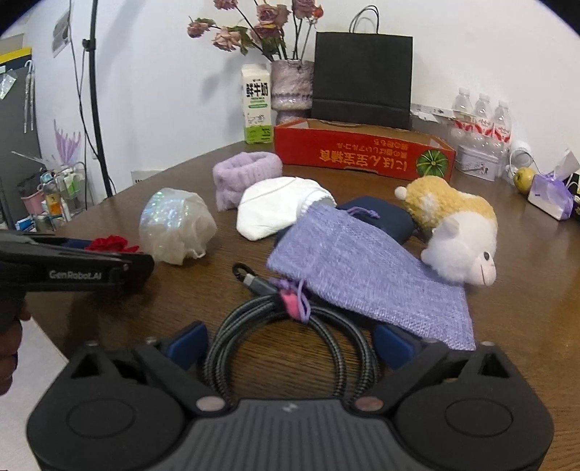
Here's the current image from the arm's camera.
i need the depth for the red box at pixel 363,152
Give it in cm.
Around 42.5 cm.

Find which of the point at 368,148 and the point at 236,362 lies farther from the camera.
The point at 368,148.

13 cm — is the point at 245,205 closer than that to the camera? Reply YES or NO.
NO.

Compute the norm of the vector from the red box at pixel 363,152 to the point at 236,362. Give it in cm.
Around 40.4 cm.

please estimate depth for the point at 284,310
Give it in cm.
Around 16.0 cm.

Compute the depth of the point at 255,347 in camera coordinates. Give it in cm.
Around 15.2 cm.

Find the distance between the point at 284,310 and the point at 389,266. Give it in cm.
Around 8.5 cm.

